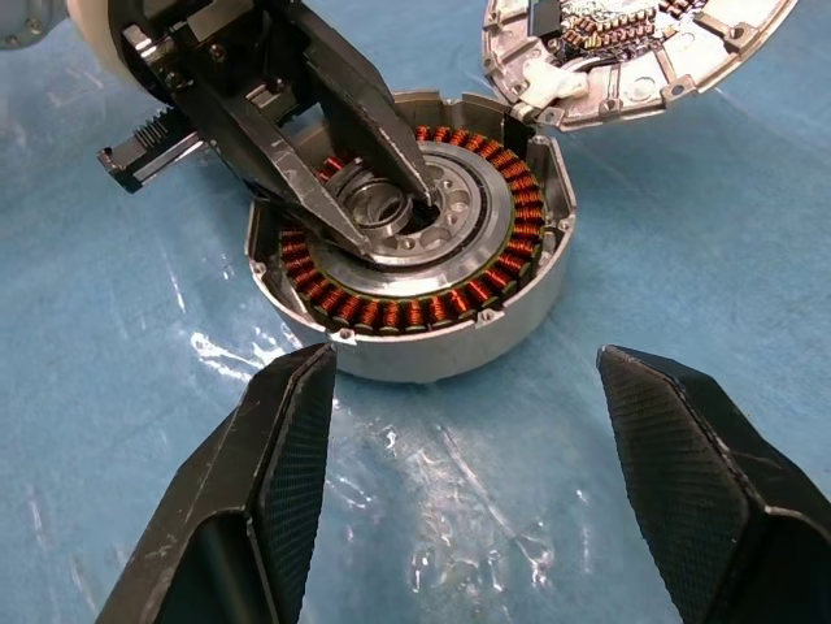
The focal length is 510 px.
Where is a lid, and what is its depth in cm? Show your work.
Location: (575, 64)
Opposite edges: (484, 65), (739, 65)
Apparent size = 739 − 484 = 255 px
Physical size ≈ 7.3 cm
Distance = focal length × physical size / apparent size = 510 × 7.3 / 255 = 14.6 cm
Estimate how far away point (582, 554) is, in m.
0.12
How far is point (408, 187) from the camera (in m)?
0.14
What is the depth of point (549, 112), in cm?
14.7
